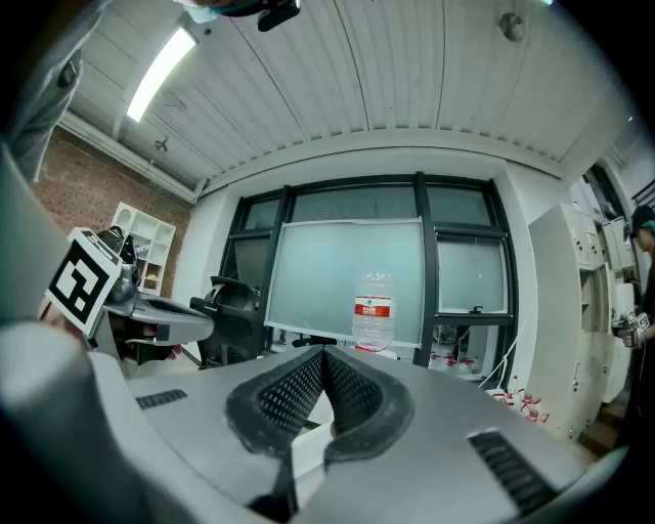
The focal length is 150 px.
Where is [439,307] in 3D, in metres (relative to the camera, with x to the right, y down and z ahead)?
(0.926, 0.338, 1.110)

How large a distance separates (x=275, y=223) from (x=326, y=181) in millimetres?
805

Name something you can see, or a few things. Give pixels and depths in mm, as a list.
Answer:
- bottle [373,305]: 737 mm

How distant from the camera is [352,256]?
1492 mm

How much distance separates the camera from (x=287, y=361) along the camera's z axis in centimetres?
8.0

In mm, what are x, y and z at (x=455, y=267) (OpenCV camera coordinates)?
(1140, 5, 1158)

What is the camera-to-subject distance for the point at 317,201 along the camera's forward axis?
1.842m

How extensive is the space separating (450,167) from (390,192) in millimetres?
719

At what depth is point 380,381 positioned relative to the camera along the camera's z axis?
0.198 ft

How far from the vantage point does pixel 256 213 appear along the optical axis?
7.055 feet

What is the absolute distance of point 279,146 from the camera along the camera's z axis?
1.545m

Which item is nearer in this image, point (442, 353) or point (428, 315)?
point (428, 315)

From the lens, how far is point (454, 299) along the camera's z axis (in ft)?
3.624

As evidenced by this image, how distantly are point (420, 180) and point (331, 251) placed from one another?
3.962 ft

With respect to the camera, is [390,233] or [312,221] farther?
[312,221]

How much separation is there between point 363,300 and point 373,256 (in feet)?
2.465

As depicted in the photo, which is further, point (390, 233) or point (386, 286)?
point (390, 233)

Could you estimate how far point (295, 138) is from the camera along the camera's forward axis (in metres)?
1.428
